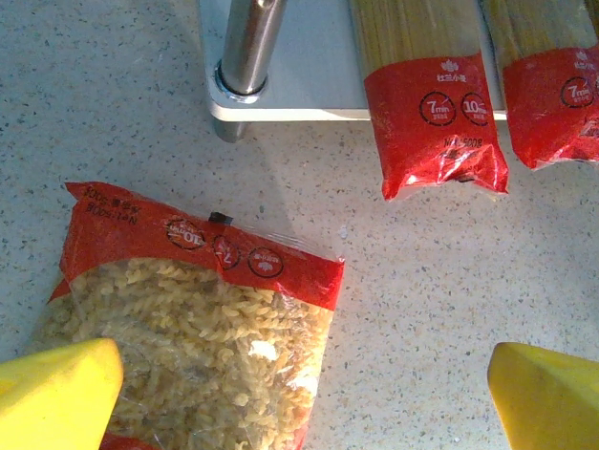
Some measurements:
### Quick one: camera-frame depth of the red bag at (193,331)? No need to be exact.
It's 19 cm away.

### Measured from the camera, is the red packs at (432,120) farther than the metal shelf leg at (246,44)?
yes

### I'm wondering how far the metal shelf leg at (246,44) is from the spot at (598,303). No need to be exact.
Around 38 cm.

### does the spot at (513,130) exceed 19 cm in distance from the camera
yes

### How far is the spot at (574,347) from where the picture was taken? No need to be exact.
32 cm.

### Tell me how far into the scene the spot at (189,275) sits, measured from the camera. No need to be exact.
I'd estimate 20 cm.

